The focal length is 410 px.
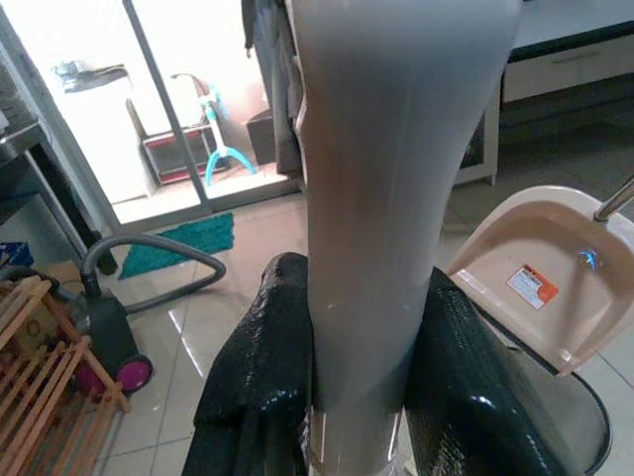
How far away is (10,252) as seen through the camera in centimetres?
111.3

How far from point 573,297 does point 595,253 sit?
7.4cm

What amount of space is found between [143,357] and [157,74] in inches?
43.21

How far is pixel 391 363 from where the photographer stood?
0.068 m

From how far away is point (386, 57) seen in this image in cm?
5.2

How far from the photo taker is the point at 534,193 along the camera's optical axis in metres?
0.605

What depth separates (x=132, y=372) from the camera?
3.582ft

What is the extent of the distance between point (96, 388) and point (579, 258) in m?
1.137

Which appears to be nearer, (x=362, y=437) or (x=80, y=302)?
(x=362, y=437)

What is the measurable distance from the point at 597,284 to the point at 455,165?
662 mm

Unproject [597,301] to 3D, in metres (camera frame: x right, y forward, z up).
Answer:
(0.408, 0.589, -0.092)

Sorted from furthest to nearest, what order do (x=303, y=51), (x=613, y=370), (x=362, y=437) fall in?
(x=613, y=370) → (x=362, y=437) → (x=303, y=51)

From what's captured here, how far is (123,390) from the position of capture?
1.089 metres

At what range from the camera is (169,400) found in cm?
105.2

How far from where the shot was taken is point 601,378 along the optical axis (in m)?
0.849

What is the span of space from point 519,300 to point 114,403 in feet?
3.298

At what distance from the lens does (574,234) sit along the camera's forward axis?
0.602m

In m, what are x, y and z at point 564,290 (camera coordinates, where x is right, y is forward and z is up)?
(0.376, 0.619, -0.079)

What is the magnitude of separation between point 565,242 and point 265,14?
1.325 meters

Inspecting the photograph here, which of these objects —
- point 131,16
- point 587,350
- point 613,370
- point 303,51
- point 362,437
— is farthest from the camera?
point 131,16

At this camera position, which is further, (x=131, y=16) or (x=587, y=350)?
(x=131, y=16)

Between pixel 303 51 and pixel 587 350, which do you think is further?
pixel 587 350

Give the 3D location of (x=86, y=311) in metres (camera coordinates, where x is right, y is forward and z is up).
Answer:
(-0.620, 1.068, -0.194)
